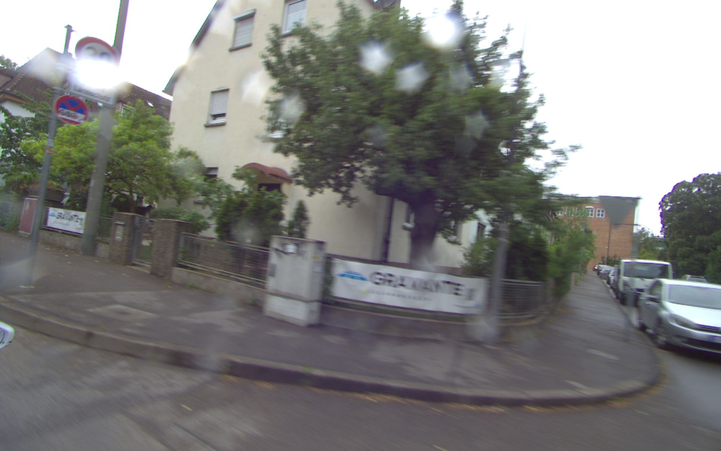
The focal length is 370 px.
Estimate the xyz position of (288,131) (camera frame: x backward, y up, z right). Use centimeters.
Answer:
(-669, 181, -133)

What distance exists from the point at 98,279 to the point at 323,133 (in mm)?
4706

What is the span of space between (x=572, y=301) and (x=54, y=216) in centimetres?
1804

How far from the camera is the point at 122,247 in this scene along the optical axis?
8.61 m

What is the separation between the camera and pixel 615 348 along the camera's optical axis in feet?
22.5

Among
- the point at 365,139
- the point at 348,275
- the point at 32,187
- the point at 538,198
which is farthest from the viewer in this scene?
the point at 32,187

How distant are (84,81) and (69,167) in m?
5.35

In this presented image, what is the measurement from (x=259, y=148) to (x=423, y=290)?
27.8 ft

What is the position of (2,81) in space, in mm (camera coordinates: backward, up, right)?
(-28099, 11206, -27239)

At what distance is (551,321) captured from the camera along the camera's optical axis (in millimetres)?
8853

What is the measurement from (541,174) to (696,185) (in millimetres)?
67988

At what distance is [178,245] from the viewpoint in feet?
25.0

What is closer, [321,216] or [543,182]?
[543,182]

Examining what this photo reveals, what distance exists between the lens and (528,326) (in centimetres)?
648

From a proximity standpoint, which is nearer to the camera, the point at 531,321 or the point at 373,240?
the point at 531,321

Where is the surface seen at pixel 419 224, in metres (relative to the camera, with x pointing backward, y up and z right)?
(-7.05, 0.19, 1.09)

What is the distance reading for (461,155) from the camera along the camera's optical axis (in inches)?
229

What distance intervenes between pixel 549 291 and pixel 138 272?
31.8 feet

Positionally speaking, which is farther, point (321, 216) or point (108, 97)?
point (321, 216)

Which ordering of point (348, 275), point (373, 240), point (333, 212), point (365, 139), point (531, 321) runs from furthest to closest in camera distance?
point (333, 212)
point (373, 240)
point (531, 321)
point (348, 275)
point (365, 139)

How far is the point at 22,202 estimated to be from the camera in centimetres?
1291

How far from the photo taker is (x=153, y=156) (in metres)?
10.1

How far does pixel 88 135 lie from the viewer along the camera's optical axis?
10.7m
